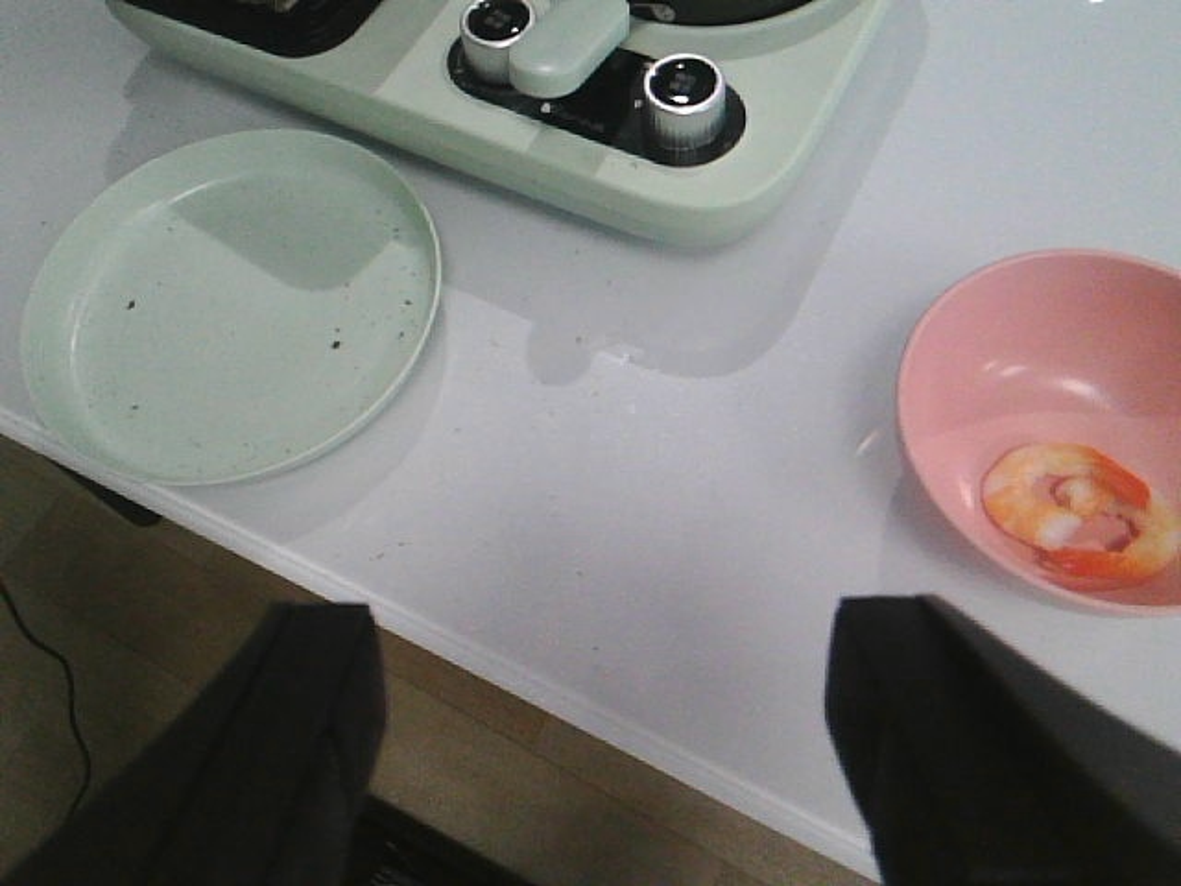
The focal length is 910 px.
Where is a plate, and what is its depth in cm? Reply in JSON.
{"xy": [235, 305], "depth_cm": 41.7}
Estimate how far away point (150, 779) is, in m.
0.078
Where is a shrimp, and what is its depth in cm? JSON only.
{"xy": [1047, 490], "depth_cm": 34.0}
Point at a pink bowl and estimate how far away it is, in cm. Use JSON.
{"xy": [1052, 346], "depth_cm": 35.2}
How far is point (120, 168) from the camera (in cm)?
46.6
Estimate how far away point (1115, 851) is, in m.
0.068
